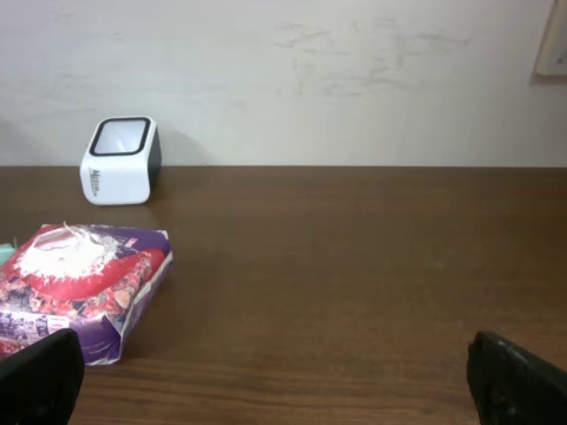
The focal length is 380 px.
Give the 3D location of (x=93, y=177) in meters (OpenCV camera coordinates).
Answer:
(-0.250, -0.046, 0.494)

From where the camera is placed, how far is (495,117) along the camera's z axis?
0.586 metres

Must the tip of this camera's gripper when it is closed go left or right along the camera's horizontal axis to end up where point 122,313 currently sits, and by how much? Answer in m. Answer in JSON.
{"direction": "left", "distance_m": 0.115}

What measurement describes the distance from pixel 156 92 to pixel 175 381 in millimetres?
447

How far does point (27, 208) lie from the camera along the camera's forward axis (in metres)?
0.513

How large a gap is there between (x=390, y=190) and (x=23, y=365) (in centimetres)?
52.2

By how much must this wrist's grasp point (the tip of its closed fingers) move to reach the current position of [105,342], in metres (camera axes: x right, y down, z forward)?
(-0.127, 0.061, 0.180)

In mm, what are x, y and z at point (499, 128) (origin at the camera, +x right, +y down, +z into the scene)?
(330, -129, 594)

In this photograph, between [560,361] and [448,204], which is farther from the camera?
[448,204]

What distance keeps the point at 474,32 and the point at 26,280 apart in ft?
1.962

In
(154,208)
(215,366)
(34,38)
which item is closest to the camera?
(215,366)

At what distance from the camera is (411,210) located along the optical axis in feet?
1.647

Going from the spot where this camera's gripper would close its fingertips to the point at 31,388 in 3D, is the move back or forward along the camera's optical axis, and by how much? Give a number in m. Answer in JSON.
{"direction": "back", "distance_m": 0.020}

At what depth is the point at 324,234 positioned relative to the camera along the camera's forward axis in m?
0.455

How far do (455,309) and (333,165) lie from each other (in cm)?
33.6

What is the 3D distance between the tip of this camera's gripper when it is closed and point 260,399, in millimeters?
199

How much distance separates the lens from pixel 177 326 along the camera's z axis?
12.91 inches

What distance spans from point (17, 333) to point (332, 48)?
0.496m

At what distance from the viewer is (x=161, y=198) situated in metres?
0.535

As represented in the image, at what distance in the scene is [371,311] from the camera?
34.4cm

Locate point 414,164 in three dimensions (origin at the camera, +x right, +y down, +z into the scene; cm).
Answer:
(21.1, -7.8, 62.8)

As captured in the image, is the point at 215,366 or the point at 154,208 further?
the point at 154,208

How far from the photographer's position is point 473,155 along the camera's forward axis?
2.025 feet

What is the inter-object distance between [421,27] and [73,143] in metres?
0.564

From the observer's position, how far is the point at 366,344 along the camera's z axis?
312 mm

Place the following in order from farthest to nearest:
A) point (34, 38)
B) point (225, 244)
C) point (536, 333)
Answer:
point (34, 38) > point (225, 244) > point (536, 333)
